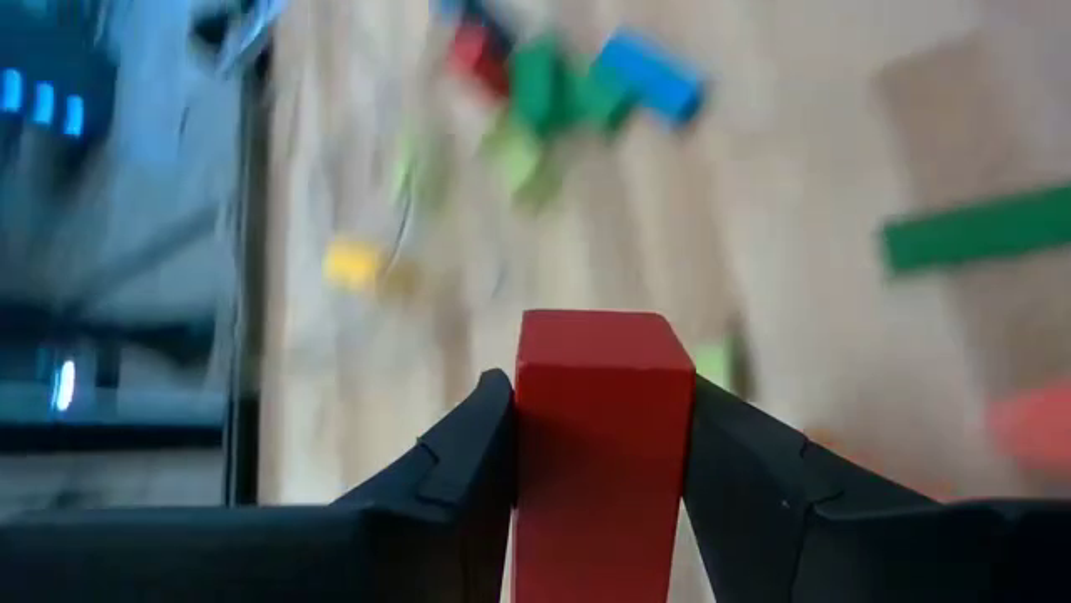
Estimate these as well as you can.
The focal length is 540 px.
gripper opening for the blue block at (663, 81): 3.1 cm
